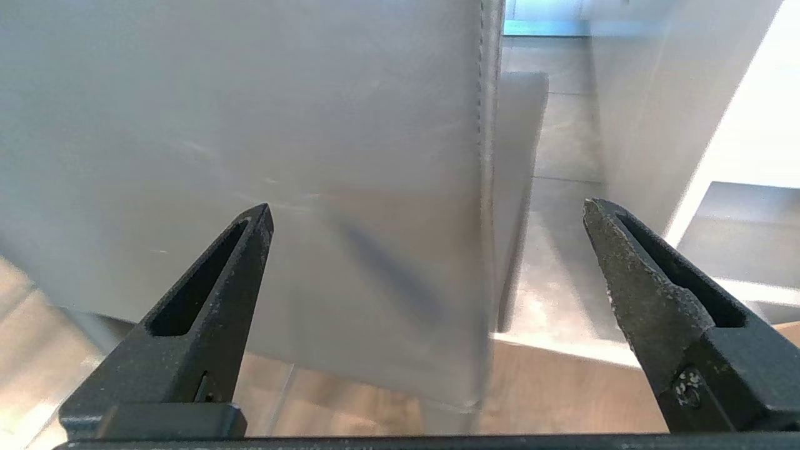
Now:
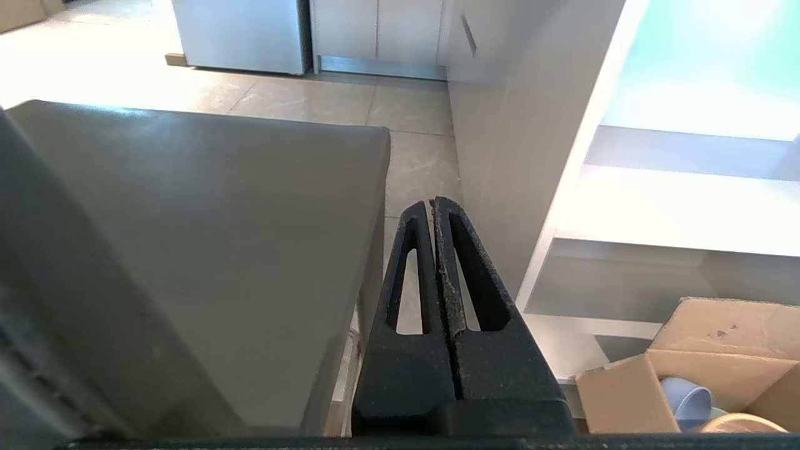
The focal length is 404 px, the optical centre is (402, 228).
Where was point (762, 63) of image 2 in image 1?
out of view
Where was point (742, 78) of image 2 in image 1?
out of view
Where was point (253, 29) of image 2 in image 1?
out of view
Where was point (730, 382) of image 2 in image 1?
out of view
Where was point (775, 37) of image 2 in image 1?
out of view
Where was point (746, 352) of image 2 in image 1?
out of view
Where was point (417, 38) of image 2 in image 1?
out of view
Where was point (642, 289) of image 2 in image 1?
out of view
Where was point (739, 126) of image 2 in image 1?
out of view
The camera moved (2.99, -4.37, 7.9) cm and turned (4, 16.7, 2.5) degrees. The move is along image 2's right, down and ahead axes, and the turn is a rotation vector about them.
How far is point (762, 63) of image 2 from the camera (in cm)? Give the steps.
In image 1: out of view, so can't triangulate
Depth by eye ≈ 65.0 cm
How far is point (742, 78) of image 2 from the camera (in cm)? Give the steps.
In image 1: out of view, so can't triangulate
Depth by eye ≈ 66.9 cm
